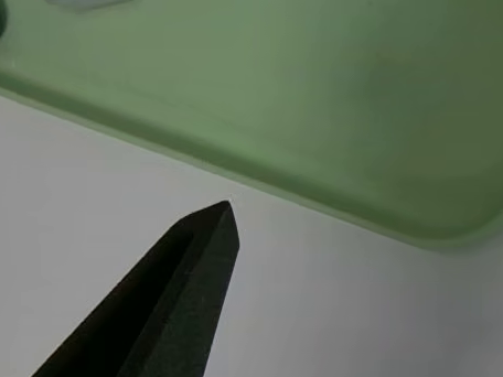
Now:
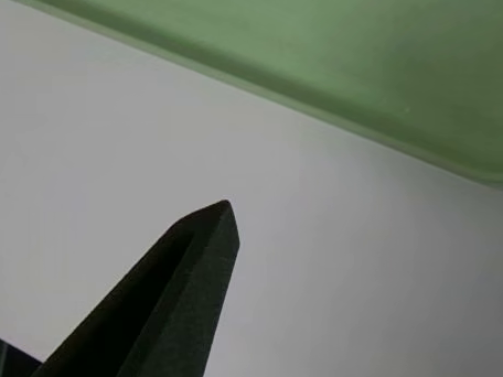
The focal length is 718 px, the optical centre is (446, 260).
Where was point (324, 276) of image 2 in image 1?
[274, 336]
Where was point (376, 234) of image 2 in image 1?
[322, 295]
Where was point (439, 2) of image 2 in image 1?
[372, 85]
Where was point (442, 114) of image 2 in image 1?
[379, 184]
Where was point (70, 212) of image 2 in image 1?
[21, 283]
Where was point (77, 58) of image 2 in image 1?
[27, 138]
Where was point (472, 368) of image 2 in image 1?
out of view
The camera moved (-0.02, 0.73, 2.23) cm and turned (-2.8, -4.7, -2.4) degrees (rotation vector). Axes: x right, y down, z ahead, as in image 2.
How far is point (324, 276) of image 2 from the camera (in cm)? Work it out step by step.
Same point in image 1: (274, 336)
Lens distortion: small
Without the rotation = (274, 336) rotated by (2.8, 4.7, 2.4) degrees = (333, 294)
Parallax in y = 294 - 276 = 18 px
Pixels from centre = 294 - 260 = 34 px
Depth = (focal length × move down - pixels from centre × move ahead) / parallax = (718 × 0.73 - 34 × 2.23) / 18 = (524.14 - 75.82) / 18 = 448.32 / 18 = 24.9 cm
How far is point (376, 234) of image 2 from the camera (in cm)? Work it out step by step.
Same point in image 1: (322, 295)
Lens distortion: small
Without the rotation = (322, 295) rotated by (2.8, 4.7, 2.4) degrees = (381, 256)
Parallax in y = 256 - 234 = 22 px
Pixels from centre = 256 - 260 = -4 px
Depth = (focal length × move down - pixels from centre × move ahead) / parallax = (718 × 0.73 - (-4) × 2.23) / 22 = (524.14 - (-8.92)) / 22 = 533.06 / 22 = 24.2 cm
